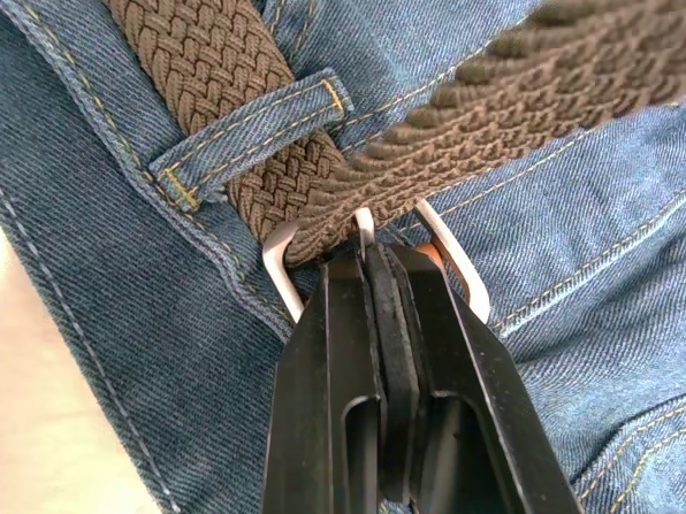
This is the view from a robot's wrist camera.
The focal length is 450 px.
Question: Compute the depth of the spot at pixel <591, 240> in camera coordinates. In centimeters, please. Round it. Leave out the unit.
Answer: 14

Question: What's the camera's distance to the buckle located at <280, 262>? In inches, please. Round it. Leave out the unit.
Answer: 4

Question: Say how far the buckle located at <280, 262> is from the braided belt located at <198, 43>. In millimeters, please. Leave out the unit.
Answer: 51

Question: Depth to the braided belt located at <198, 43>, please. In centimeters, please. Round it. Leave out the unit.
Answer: 10

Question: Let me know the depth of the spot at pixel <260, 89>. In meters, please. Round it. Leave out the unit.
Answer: 0.10

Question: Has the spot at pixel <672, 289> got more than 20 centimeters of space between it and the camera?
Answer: no

